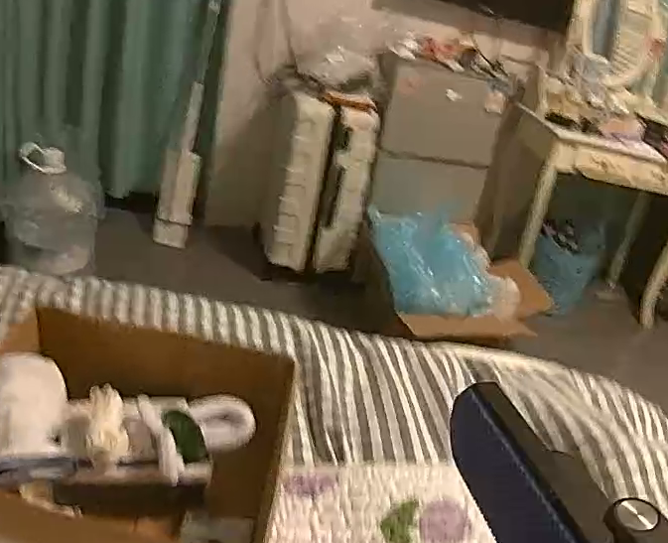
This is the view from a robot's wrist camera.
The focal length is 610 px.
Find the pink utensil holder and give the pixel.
I can't see the pink utensil holder here.
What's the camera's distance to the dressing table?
1.91 meters, roughly.
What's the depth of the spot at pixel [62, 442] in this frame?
That's 0.36 meters.
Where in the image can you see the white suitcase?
[336, 181]
